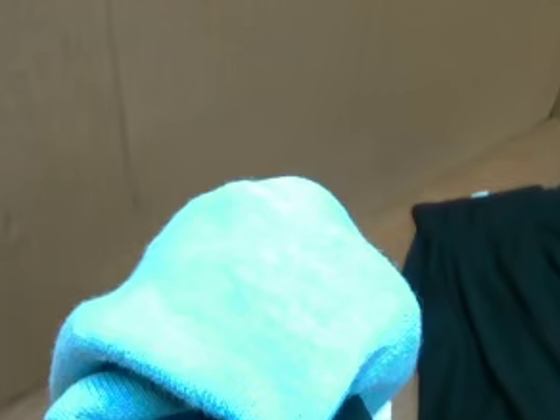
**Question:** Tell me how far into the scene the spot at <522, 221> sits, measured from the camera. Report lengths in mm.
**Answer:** about 781 millimetres

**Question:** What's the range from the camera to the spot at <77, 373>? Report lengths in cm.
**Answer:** about 9 centimetres

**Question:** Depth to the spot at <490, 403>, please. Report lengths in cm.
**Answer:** about 8 centimetres

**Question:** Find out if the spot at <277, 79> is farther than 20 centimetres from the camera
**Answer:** yes

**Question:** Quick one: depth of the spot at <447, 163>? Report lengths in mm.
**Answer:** about 854 millimetres

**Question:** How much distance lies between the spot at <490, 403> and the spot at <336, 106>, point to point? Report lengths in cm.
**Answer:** about 55 centimetres

